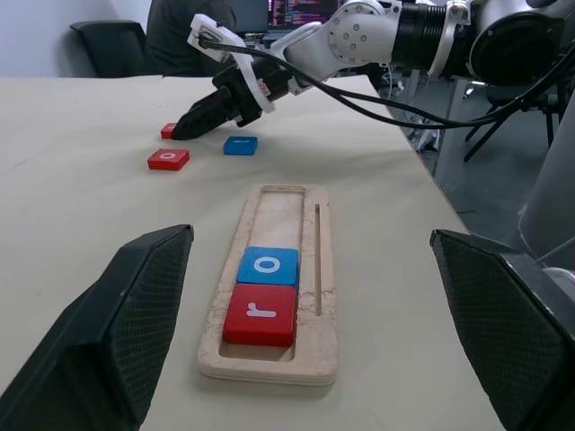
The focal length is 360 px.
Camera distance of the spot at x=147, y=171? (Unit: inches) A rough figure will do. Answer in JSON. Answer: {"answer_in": 12}
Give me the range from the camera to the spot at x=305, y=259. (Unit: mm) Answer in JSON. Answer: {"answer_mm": 195}
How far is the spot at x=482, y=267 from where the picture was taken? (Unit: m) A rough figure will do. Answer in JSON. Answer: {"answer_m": 0.08}
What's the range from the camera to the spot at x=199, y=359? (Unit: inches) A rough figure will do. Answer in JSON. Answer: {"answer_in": 6}
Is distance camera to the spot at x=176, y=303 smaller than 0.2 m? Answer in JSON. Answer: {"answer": true}
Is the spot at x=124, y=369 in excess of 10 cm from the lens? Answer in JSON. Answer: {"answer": false}
